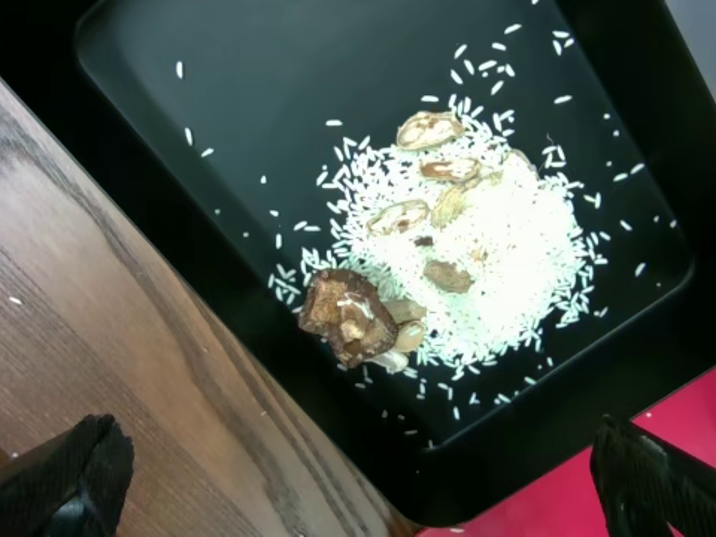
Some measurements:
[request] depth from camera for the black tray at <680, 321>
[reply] 218mm
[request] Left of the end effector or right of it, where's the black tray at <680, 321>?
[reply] Right
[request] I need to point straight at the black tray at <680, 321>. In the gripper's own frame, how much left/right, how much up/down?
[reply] Right by 146mm; down by 45mm
